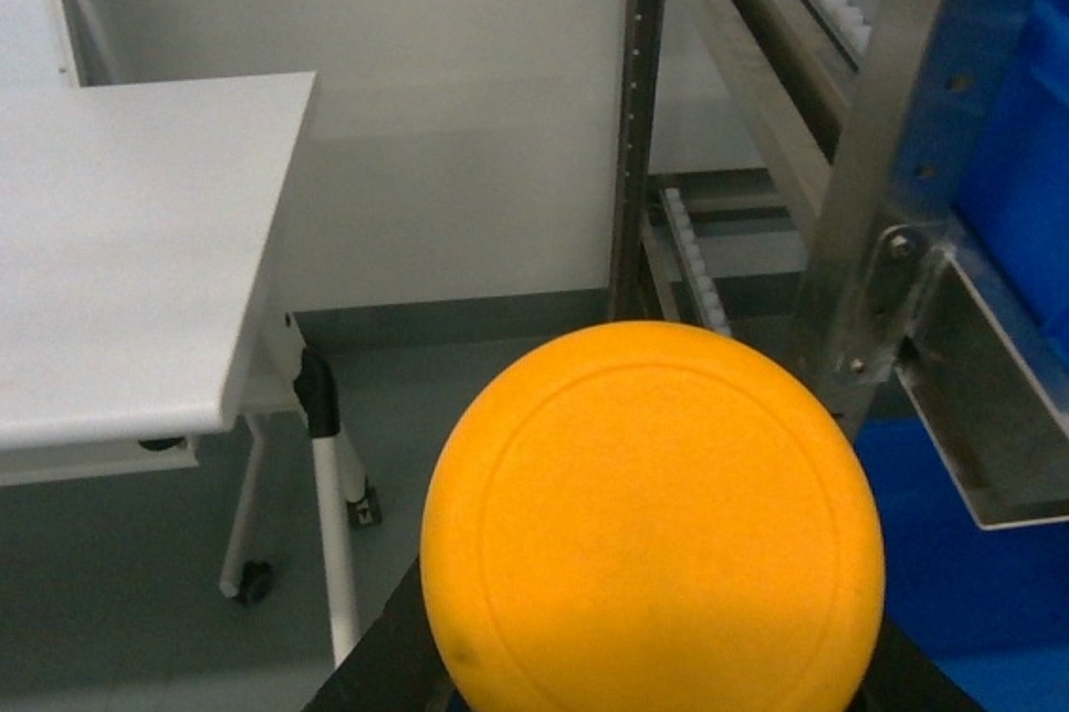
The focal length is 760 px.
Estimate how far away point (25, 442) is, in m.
0.450
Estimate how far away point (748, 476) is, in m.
0.066
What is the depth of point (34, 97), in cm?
78.6
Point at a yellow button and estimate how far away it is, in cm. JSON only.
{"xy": [654, 531], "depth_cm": 6.8}
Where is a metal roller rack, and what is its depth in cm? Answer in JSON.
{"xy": [886, 127], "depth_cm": 39.8}
